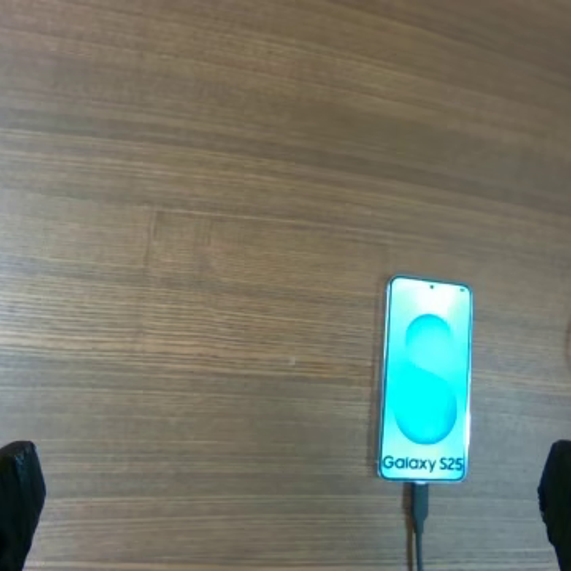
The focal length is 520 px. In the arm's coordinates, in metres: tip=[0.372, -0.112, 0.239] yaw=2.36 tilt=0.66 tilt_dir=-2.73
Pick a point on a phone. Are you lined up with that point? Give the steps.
Phone: at (427, 338)
Spot straight below the gripper: (187, 395)
Error right in the picture: about 0.172 m
Error up in the picture: about 0.040 m
Picture right, in the arm's axes = (cos(yaw), sin(yaw)) = (cos(2.36), sin(2.36)) = (-0.710, 0.704)
Picture up, in the arm's axes = (-sin(yaw), cos(yaw)) = (-0.704, -0.710)
Move = error right * picture right + error up * picture up = 0.172 * (-0.710, 0.704) + 0.040 * (-0.704, -0.710) = (-0.150, 0.093) m
New position = tip + move = (0.372, -0.112) + (-0.150, 0.093) = (0.222, -0.019) m
Length of the move = sqrt((-0.150)^2 + 0.093^2) = 0.176 m
Lined up (within 0.02 m)? 0.176 >= 0.02, so no
